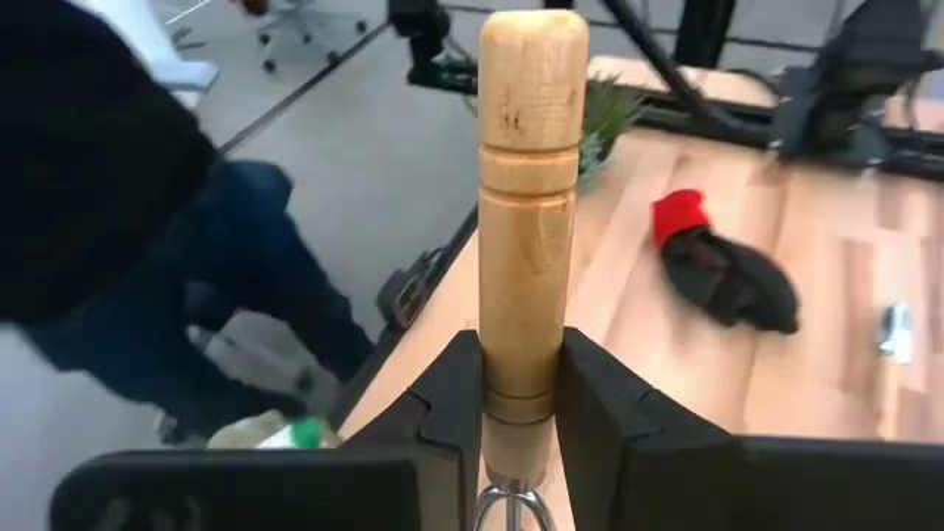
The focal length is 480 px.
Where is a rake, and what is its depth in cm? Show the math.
Location: (525, 221)
Opposite edges: (478, 268), (568, 271)
Apparent span = √((568 − 478)² + (271 − 268)²) = 90 px
Actual span ≈ 1.6 cm
Depth = focal length × actual span / apparent span = 480 × 1.6 / 90 = 8.5 cm
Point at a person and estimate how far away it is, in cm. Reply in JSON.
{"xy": [89, 207], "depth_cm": 59.2}
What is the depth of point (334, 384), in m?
1.437
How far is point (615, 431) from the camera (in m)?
0.065
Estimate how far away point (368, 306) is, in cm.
164.6
